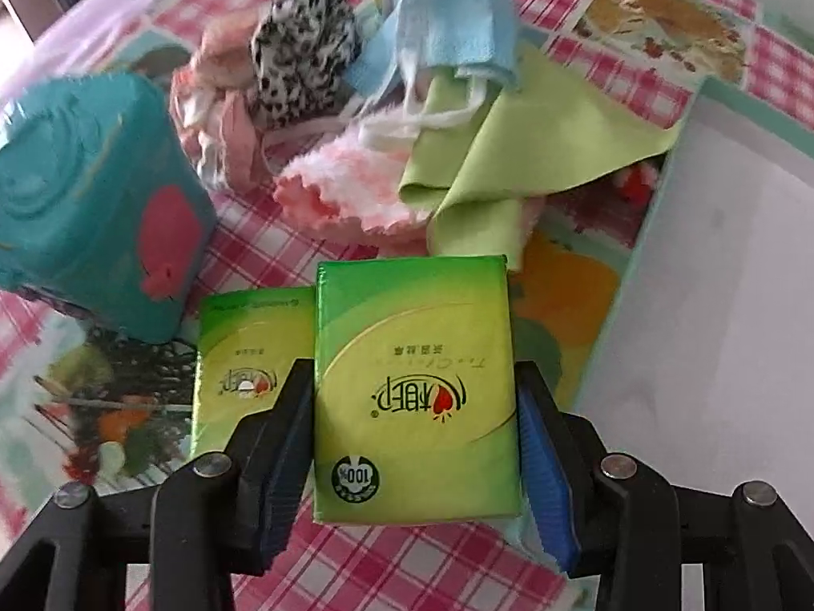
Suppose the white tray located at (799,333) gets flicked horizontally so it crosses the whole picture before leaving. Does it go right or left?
Left.

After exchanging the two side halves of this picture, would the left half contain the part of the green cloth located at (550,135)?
Yes.

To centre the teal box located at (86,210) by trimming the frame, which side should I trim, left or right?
Right.

